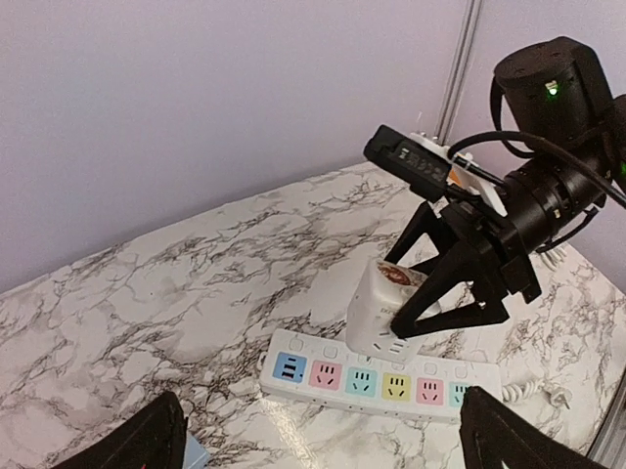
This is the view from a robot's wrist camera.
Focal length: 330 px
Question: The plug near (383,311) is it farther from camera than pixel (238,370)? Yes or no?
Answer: no

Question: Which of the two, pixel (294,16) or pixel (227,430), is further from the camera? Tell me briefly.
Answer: I'd go with pixel (294,16).

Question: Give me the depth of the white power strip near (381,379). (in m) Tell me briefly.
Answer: The camera is 0.357 m from the white power strip near (381,379).

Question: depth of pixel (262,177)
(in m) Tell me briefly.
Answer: Maybe 0.632 m.

